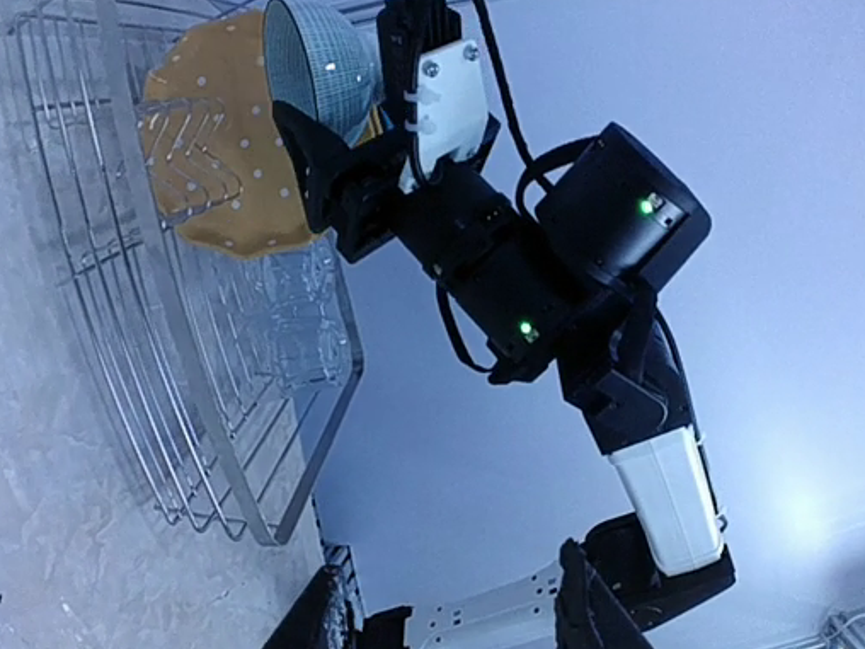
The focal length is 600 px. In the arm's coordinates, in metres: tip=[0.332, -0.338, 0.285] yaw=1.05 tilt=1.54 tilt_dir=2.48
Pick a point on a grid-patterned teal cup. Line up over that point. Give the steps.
Grid-patterned teal cup: at (326, 50)
Going straight down, the gripper lands: left of the picture
Error right in the picture ≈ -0.044 m, after correcting for the viewing angle (in raw pixels, the point is right of the landing spot)
Error up in the picture ≈ 0.274 m
Picture right, in the arm's axes = (cos(yaw), sin(yaw)) = (cos(1.05), sin(1.05)) = (0.498, 0.867)
Picture up, in the arm's axes = (-sin(yaw), cos(yaw)) = (-0.867, 0.498)
Move = error right · picture right + error up · picture up = -0.044 · (0.498, 0.867) + 0.274 · (-0.867, 0.498) = (-0.259, 0.098) m
Goal = tip + move = (0.332, -0.338) + (-0.259, 0.098) = (0.073, -0.240) m
Length of the move = √((-0.259)² + 0.098²) = 0.277 m
Lined up to begin with (within 0.02 m)? 0.277 ≥ 0.02, so no
